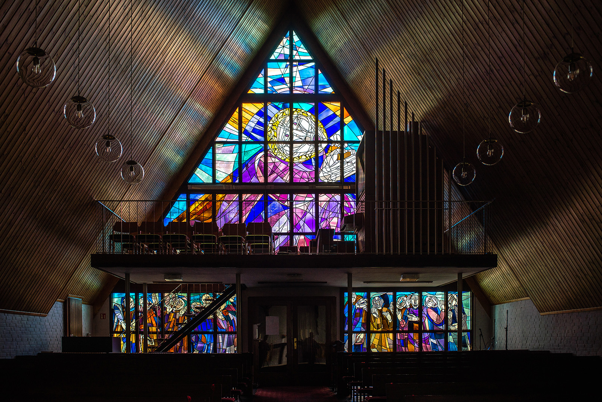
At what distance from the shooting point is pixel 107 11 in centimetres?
905

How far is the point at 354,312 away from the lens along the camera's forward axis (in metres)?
16.4

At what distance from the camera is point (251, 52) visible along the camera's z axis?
56.1 feet

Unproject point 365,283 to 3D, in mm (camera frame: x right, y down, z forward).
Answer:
(1740, 2237, 15141)

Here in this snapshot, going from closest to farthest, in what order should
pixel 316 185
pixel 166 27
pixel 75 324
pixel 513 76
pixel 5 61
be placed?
pixel 5 61
pixel 513 76
pixel 166 27
pixel 75 324
pixel 316 185

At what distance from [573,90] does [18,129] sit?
25.0ft

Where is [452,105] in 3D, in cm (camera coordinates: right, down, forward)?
(311, -197, 1155)

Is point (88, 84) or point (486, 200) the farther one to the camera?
point (486, 200)

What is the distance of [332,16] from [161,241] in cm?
774

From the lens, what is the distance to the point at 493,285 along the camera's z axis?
1554 centimetres

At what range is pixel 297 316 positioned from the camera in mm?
14562

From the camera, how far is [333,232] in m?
16.2

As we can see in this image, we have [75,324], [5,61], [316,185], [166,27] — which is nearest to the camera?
[5,61]

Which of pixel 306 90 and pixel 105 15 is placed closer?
pixel 105 15

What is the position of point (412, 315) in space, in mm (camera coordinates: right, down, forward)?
(3265, 3375, 16484)

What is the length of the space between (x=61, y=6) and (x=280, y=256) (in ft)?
19.4

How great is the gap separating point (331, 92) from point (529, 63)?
9905 mm

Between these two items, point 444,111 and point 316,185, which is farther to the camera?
point 316,185

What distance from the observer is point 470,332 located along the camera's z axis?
1638 cm

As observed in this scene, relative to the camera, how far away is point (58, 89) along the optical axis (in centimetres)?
899

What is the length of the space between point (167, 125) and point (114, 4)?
5.11 metres

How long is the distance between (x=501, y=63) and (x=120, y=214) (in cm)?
933

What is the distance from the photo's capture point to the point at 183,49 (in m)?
12.6
